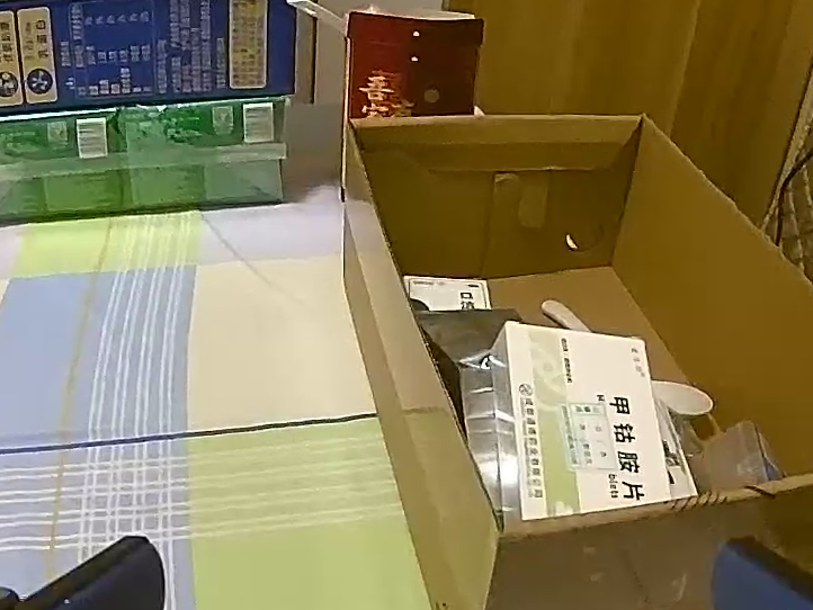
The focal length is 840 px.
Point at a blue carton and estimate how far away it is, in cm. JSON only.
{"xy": [119, 51], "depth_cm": 55.9}
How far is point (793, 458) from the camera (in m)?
0.429
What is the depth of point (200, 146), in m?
0.616
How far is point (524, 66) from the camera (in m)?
0.869
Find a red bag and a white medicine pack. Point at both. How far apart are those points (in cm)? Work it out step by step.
Red bag: at (414, 65), depth ≈ 59.5 cm
White medicine pack: at (587, 425), depth ≈ 35.5 cm
Offset in the image plane ≈ 25.2 cm
Depth offset = 59.5 − 35.5 = 24.0 cm
Total distance = √(offset in the image plane² + depth offset²) = √(25.2² + 24.0²) = 34.8 cm
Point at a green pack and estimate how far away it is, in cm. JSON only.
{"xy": [125, 172], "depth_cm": 61.2}
